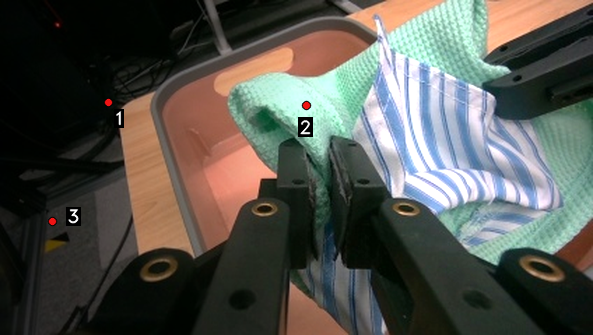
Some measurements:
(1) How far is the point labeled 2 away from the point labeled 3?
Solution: 1435 mm.
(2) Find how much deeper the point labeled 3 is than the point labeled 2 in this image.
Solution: 1055 mm.
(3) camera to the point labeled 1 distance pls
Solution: 1359 mm.
